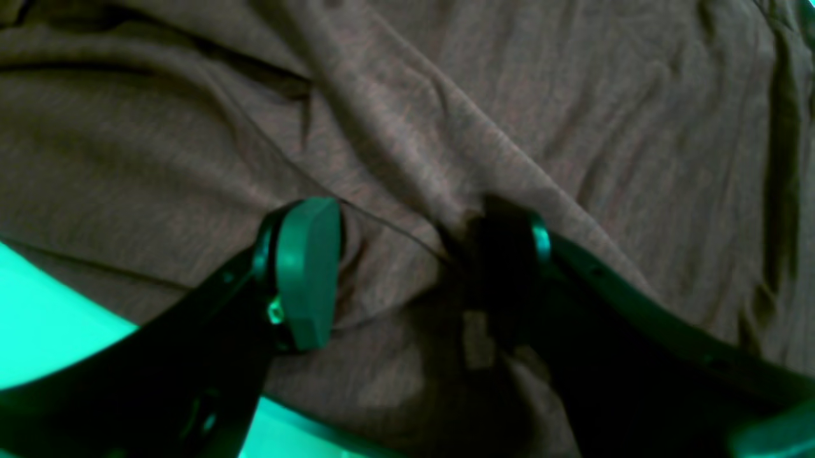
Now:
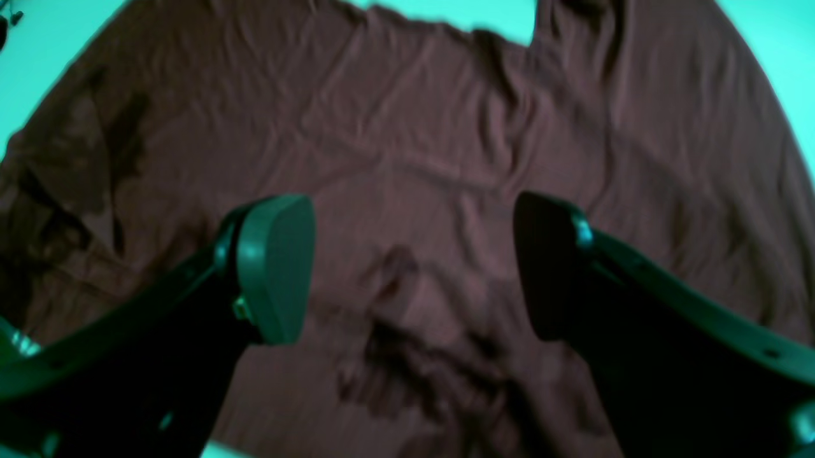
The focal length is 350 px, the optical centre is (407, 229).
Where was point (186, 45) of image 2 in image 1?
out of view
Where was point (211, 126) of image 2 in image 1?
out of view
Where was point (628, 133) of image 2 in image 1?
out of view
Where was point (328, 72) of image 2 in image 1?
out of view
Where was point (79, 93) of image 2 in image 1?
out of view
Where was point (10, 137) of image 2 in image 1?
out of view
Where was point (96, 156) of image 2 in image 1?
out of view
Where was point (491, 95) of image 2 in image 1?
out of view
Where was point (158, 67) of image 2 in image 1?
out of view
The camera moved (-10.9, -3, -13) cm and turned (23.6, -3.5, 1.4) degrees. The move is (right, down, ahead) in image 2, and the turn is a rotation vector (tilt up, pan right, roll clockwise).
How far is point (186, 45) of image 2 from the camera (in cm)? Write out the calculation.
Same point in image 1: out of view, so can't triangulate
Depth by eye ≈ 31.9 cm
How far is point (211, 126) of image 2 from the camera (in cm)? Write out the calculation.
Same point in image 1: out of view, so can't triangulate
Depth by eye ≈ 29.7 cm
